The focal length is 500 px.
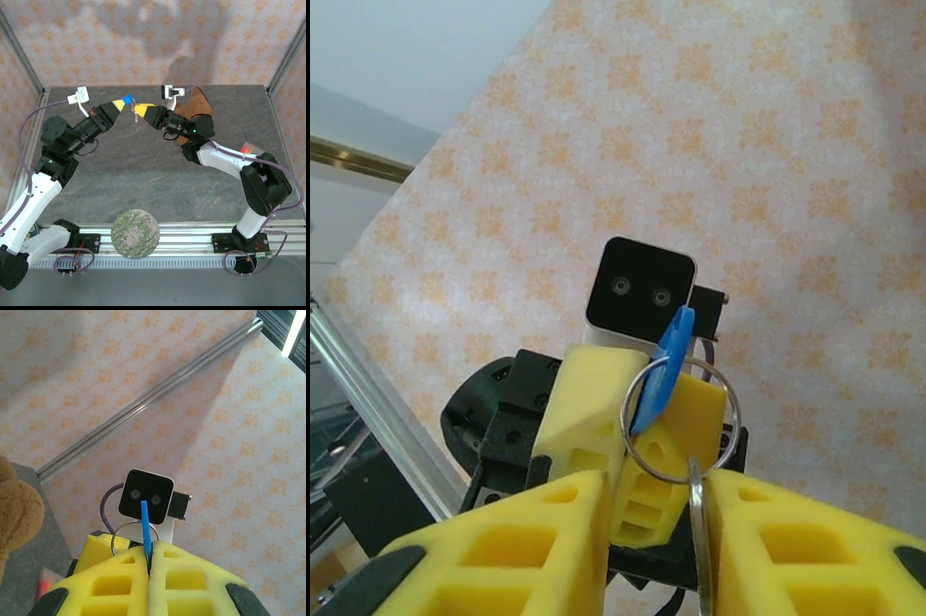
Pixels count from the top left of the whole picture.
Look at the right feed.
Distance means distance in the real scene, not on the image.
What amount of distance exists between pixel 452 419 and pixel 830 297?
480mm

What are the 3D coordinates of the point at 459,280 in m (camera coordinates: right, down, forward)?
(-0.238, -0.042, 0.776)

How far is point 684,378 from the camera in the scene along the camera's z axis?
0.130 meters

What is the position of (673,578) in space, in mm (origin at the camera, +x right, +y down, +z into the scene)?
(18, 88, 162)

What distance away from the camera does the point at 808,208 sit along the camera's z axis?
60.1cm

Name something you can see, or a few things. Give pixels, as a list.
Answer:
- keyring (677, 424)
- silver key (698, 526)

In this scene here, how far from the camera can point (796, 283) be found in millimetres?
609

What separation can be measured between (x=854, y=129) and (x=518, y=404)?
1.841 ft

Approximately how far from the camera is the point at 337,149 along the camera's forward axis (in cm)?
218.4

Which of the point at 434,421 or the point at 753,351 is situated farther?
the point at 434,421

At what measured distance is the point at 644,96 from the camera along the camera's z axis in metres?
0.666

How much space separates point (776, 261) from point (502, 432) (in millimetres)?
498

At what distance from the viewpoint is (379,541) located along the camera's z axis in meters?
0.873

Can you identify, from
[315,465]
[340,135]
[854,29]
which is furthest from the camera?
[315,465]

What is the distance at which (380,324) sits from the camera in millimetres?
831

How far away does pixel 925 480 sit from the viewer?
0.567 meters

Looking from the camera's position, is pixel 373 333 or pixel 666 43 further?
pixel 373 333

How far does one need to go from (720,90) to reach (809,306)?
11.71 inches
